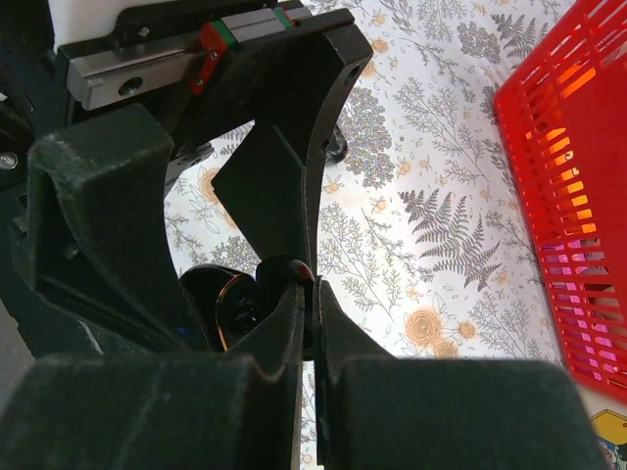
the surface at (298, 107) further from lens than the surface at (184, 214)
Answer yes or no.
no
Tell me if the surface at (178, 258) is nearer to the camera than 20cm. Answer yes or no.
no
distance camera the surface at (137, 443)
(in cm) Digits only.
3.0
